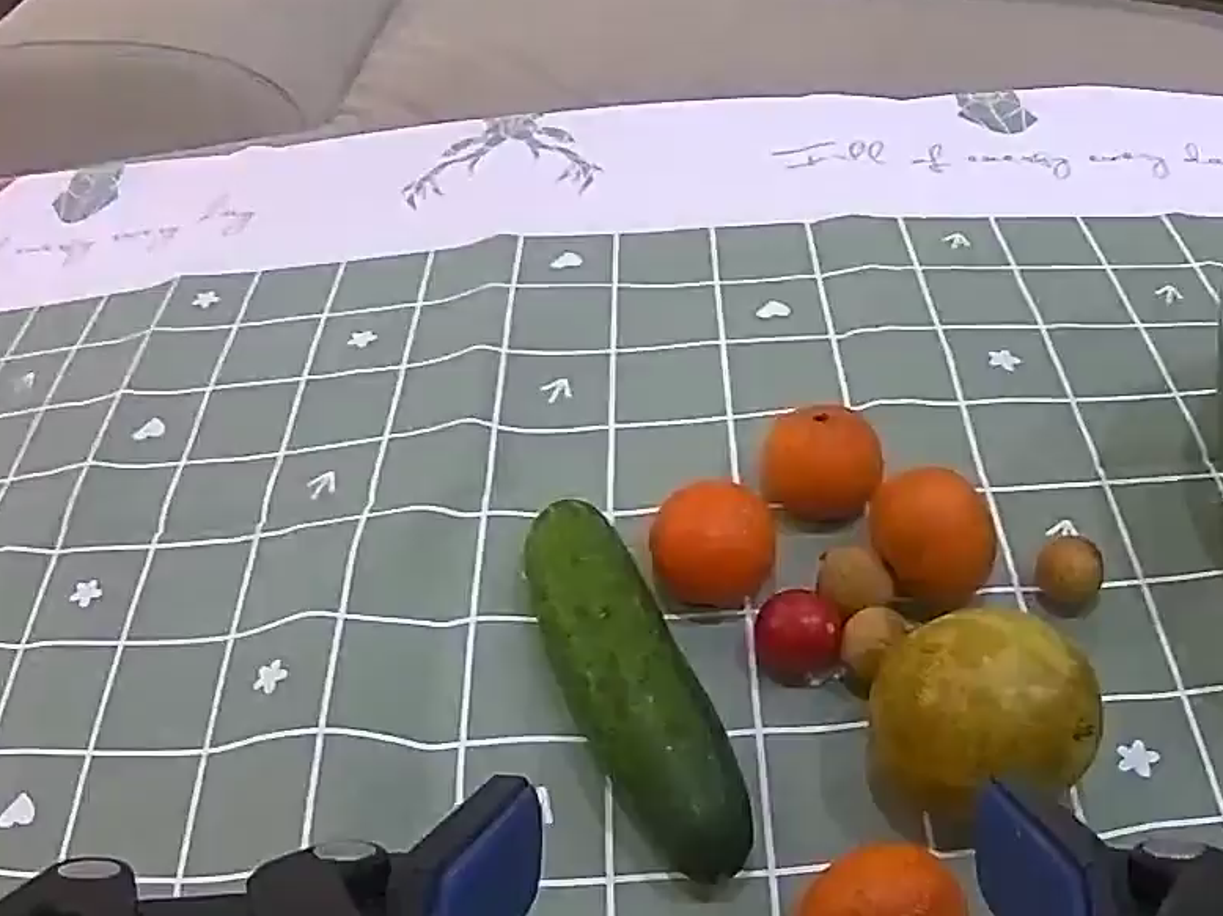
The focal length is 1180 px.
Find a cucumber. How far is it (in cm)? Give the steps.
Pixel: (639, 688)
Opposite edges: (574, 727), (690, 664)
Apparent size = sqrt((690 - 574)^2 + (727 - 664)^2) = 132 px
True size: about 4.0 cm
Distance = focal length * true size / apparent size = 1180 * 4.0 / 132 = 35.8 cm
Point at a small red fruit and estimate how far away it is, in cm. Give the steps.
Pixel: (800, 633)
Opposite edges: (796, 588), (796, 685)
Apparent size = 685 - 588 = 97 px
True size: about 3.1 cm
Distance = focal length * true size / apparent size = 1180 * 3.1 / 97 = 37.7 cm
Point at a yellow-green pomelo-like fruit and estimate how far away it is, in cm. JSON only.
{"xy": [983, 698], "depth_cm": 30.6}
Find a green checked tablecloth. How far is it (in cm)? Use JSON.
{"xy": [153, 571], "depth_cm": 41.9}
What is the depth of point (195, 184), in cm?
64.2
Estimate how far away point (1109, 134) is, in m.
0.650
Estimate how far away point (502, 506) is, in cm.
43.8
